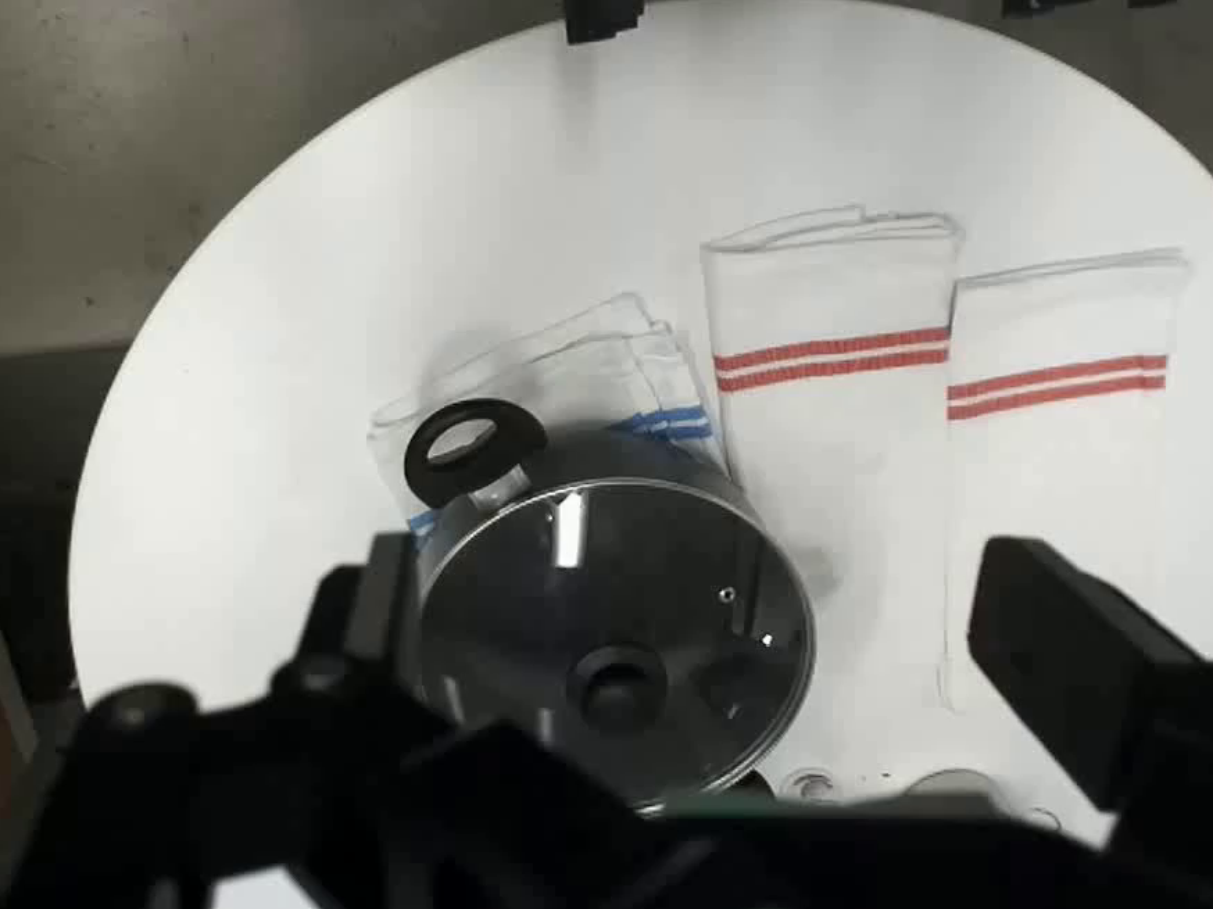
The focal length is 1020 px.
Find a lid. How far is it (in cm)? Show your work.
Location: (614, 614)
Edge pixels: (457, 546), (794, 707)
Apparent span = sqrt((794 - 457)^2 + (707 - 546)^2) = 373 px
True span ≈ 23.3 cm
Depth = focal length * true span / apparent span = 1020 * 23.3 / 373 = 63.7 cm
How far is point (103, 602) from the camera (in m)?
0.75
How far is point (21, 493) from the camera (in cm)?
102.9
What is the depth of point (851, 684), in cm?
77.5
